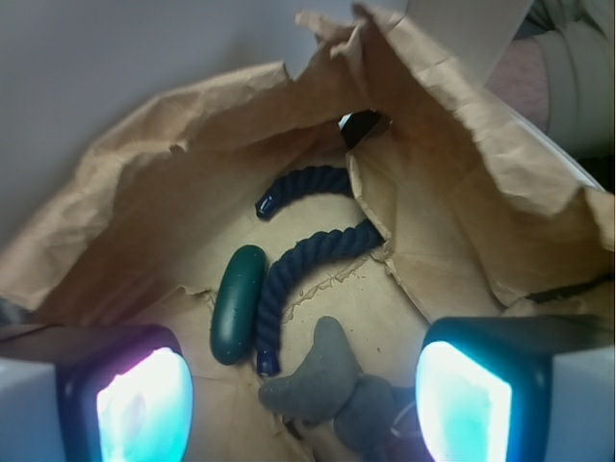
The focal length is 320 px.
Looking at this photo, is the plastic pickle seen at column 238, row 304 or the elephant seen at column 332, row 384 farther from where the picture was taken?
plastic pickle

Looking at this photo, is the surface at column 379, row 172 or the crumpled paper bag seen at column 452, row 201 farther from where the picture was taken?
surface at column 379, row 172

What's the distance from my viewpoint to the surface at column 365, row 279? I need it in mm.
207

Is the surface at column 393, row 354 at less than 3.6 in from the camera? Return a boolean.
False

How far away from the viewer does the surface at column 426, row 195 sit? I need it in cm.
21.5

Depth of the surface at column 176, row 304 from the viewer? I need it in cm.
20.0

